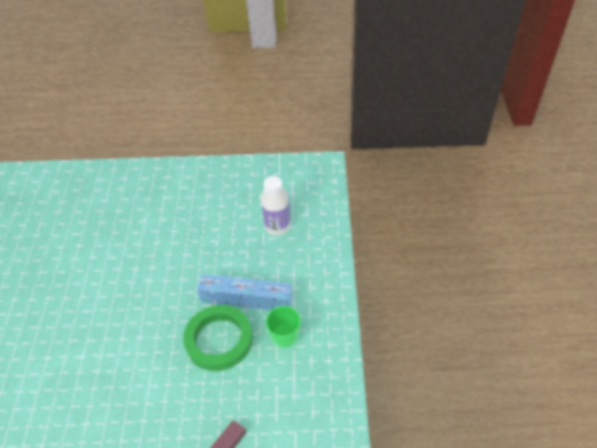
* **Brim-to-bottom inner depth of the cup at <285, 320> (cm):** 4.8cm
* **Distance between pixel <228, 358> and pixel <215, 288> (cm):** 12.5cm
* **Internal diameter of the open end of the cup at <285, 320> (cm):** 5.3cm
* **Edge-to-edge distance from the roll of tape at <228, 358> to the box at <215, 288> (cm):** 1.2cm
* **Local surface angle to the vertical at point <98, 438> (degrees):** 90 degrees
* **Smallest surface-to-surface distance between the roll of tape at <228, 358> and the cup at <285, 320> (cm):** 2.8cm
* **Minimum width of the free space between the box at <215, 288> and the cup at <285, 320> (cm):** 1.8cm
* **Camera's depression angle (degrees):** 50 degrees
